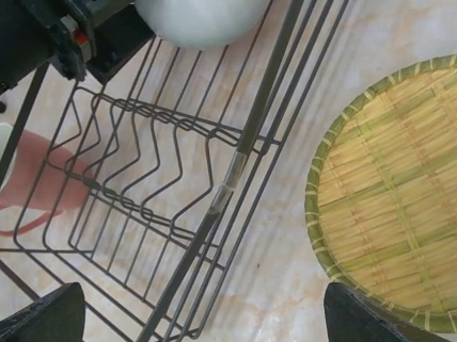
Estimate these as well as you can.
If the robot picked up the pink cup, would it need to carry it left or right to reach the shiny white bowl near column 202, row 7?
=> right
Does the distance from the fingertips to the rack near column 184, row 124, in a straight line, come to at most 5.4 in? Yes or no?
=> no
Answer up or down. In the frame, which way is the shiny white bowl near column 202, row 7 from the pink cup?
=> up
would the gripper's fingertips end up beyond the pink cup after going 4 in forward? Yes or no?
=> no
